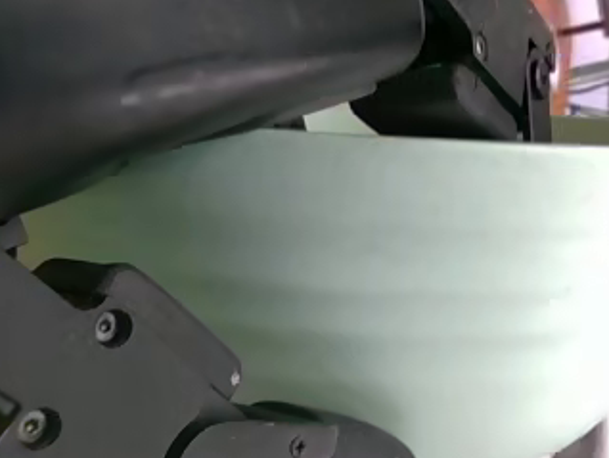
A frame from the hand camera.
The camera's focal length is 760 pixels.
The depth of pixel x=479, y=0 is 115 millimetres.
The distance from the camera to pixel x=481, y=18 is 115 millimetres.
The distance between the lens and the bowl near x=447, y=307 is 108 millimetres.
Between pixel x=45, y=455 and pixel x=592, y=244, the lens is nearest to pixel x=45, y=455.
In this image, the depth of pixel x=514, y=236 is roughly 102 millimetres.
